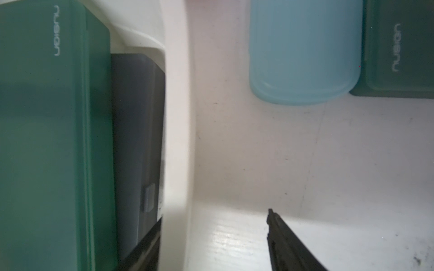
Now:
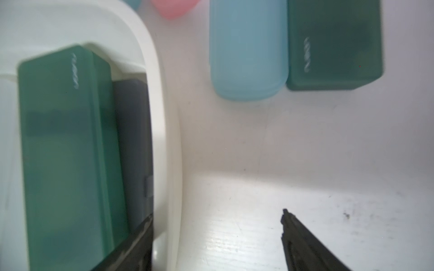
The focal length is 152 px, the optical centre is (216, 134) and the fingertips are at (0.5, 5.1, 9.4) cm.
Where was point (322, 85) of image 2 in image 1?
[412, 92]
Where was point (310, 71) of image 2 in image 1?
[398, 71]
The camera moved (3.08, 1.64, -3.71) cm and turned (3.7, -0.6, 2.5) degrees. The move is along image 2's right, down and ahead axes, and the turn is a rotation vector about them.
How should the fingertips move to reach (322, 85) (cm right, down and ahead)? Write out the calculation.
Same point in image 1: (412, 92)
Lens distortion: small
With the camera's turn undone = (412, 92) rotated by (-3.7, 0.6, -2.5) degrees = (411, 93)
Parallax in x = 411 - 322 = 89 px
Pixels from centre = 411 - 216 = 195 px
Depth = (focal length * move right - pixels from centre * move ahead) / parallax = (152 * 3.08 - 195 * (-3.71)) / 89 = (468.16 - (-723.45)) / 89 = 1191.61 / 89 = 13.4 cm
Right of the camera: about 9.3 cm
Down from the camera: about -4.0 cm
Offset = (right, down, depth) - fingertips = (9.3, -4.0, 13.4) - (0.5, 5.1, 9.4) = (8.8, -9.1, 4.0) cm
Between the fingers? no
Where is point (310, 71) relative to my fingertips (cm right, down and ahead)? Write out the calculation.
Same point in image 1: (398, 71)
Lens distortion: small
With the camera's turn undone = (398, 71) rotated by (-3.7, 0.6, -2.5) degrees = (394, 74)
Parallax in x = 394 - 310 = 84 px
Pixels from centre = 394 - 216 = 178 px
Depth = (focal length * move right - pixels from centre * move ahead) / parallax = (152 * 3.08 - 178 * (-3.71)) / 84 = (468.16 - (-660.38)) / 84 = 1128.54 / 84 = 13.4 cm
Right of the camera: about 8.2 cm
Down from the camera: about -5.3 cm
Offset = (right, down, depth) - fingertips = (8.2, -5.3, 13.4) - (0.5, 5.1, 9.4) = (7.7, -10.4, 4.0) cm
Between the fingers? no
